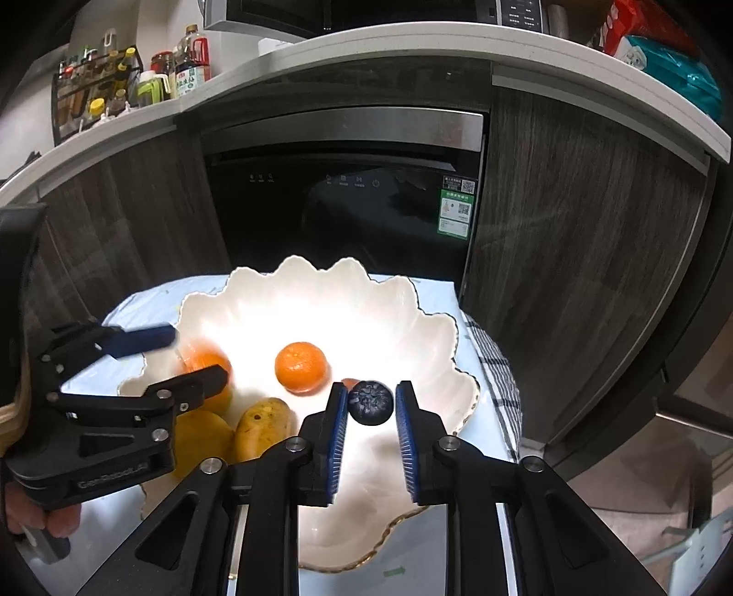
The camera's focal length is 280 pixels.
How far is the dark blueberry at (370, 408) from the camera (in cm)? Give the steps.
Real size ~ 1.9 cm
Opposite edges: (370, 380), (370, 425)
Apparent size = 425 - 380 = 45 px
Distance from the camera = focal length * real size / apparent size = 280 * 1.9 / 45 = 11.8 cm
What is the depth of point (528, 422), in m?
0.534
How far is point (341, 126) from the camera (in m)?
0.337
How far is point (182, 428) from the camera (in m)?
0.153
